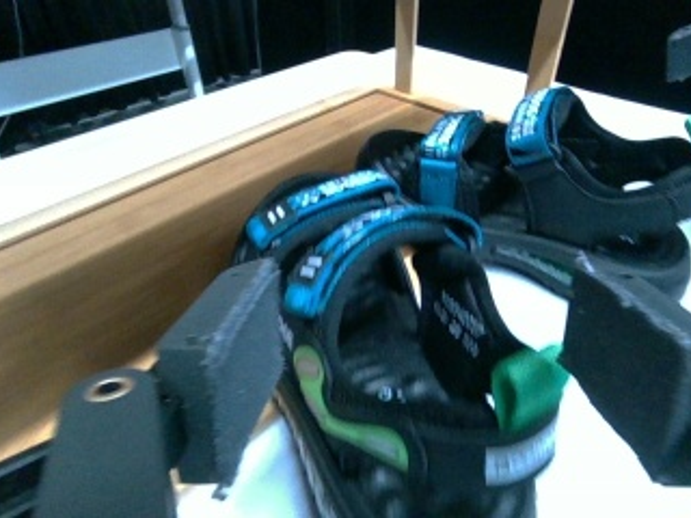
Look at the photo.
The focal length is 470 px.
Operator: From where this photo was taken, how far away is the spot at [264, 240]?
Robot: 0.194 m
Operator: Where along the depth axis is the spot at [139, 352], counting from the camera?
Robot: 0.226 m
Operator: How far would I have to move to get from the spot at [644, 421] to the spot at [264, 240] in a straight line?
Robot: 0.150 m
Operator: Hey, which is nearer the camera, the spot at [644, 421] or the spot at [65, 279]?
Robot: the spot at [644, 421]
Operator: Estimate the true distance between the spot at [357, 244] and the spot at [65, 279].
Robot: 0.191 m
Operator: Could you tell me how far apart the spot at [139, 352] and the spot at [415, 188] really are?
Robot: 0.161 m
